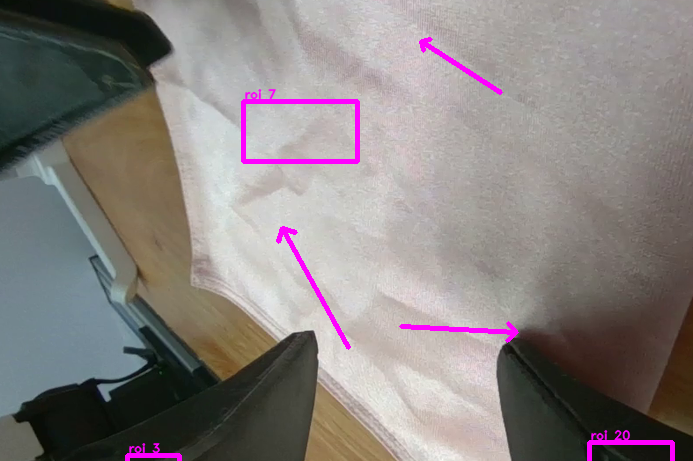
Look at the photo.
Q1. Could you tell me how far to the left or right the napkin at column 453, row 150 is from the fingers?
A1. 1.0 centimeters to the right

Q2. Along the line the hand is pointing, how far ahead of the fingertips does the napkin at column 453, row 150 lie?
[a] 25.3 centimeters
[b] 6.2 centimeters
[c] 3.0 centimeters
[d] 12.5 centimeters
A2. c

